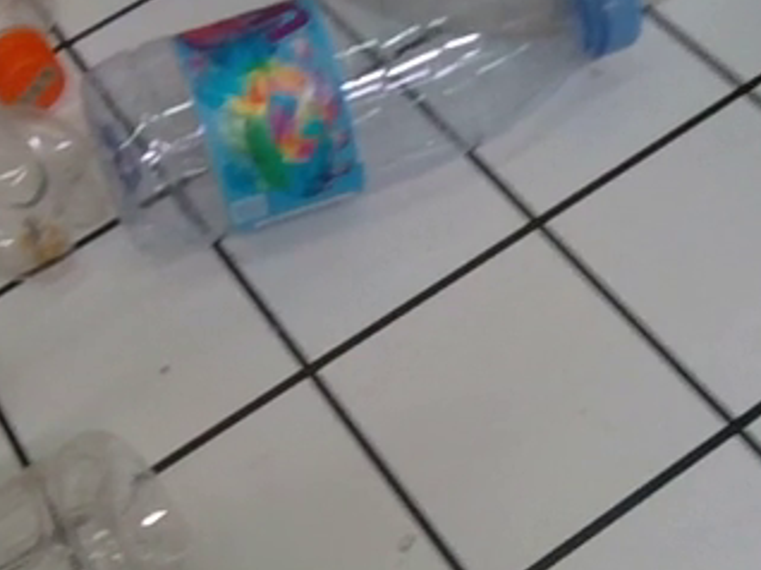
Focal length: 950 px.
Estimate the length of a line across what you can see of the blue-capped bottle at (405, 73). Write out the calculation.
Real size ≈ 19.5 cm
Edges: (105, 165), (641, 2)
Size in pixels = √((641 − 105)² + (165 − 2)²) = 560 px
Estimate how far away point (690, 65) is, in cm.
36.6
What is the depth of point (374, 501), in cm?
30.7
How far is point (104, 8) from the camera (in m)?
0.42
